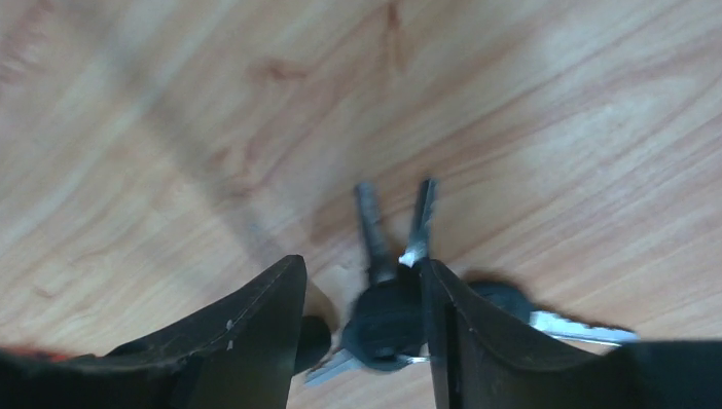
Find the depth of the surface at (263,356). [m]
Approximately 0.090 m.
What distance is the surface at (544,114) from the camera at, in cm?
About 12.6 cm from the camera.
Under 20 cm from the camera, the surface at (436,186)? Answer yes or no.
Yes
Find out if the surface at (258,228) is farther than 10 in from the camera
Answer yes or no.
No
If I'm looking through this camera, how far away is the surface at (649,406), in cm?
It's about 2.9 cm away.
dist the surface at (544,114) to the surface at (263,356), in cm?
9.9 cm
